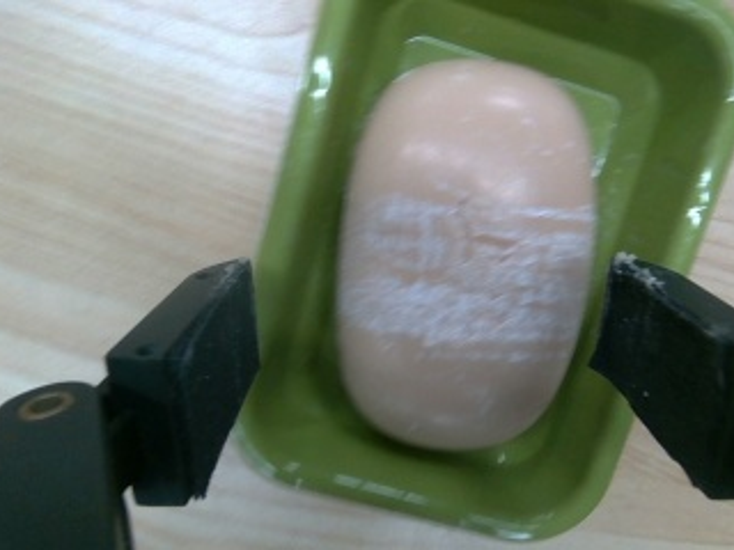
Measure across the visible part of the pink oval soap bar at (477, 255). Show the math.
Real span: about 5.0 cm
Edge pixels: (339, 240), (590, 268)
Span in pixels = sqrt((590 - 339)^2 + (268 - 240)^2) = 253 px
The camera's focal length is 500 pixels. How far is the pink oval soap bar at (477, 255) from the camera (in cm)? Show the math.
Distance = focal length * real span / span in pixels = 500 * 5.0 / 253 = 9.9 cm
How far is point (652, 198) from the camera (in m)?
0.122
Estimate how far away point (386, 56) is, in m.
0.126
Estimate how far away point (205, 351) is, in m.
0.074
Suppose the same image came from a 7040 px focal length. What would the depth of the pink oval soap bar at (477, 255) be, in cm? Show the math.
Distance = focal length * real span / span in pixels = 7040 * 5.0 / 253 = 139.1 cm
